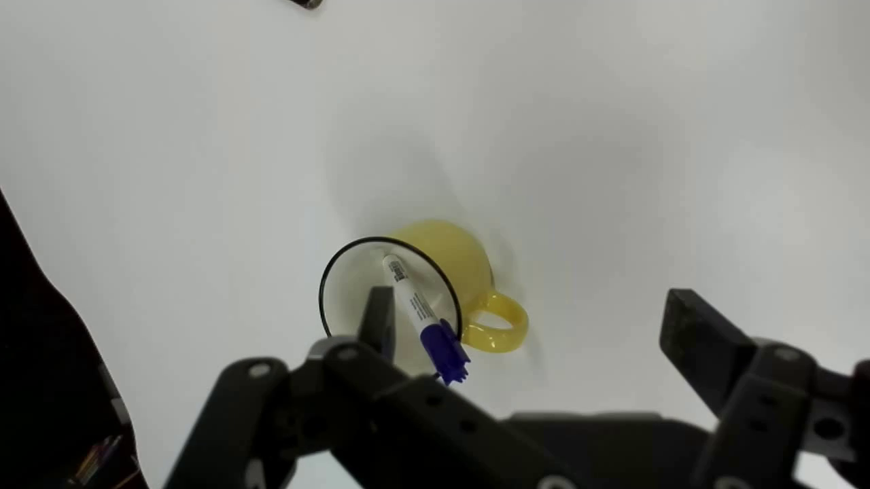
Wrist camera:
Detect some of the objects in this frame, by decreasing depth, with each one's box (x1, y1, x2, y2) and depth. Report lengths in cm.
- yellow mug: [319, 220, 528, 374], 30.0 cm
- blue marker: [383, 255, 470, 385], 28.8 cm

